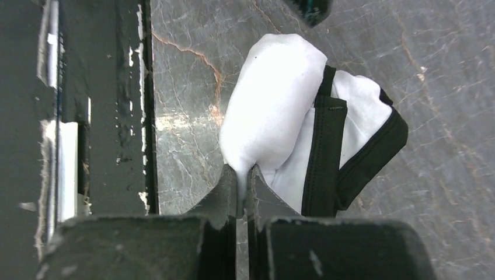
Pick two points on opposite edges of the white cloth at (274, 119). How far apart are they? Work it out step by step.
Actual size ≈ 4.3 cm
Endpoints: (229, 101), (299, 130)
Size in the image = √((299 - 229)² + (130 - 101)²) = 76 px
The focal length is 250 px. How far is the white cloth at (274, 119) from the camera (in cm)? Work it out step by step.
Distance from the camera = focal length · actual size / size in the image = 250 · 4.3 / 76 = 14.1 cm
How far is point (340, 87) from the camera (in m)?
0.167
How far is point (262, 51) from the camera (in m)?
0.142
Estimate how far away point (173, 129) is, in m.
0.182
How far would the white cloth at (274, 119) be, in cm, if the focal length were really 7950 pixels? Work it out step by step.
Distance from the camera = focal length · actual size / size in the image = 7950 · 4.3 / 76 = 449.8 cm
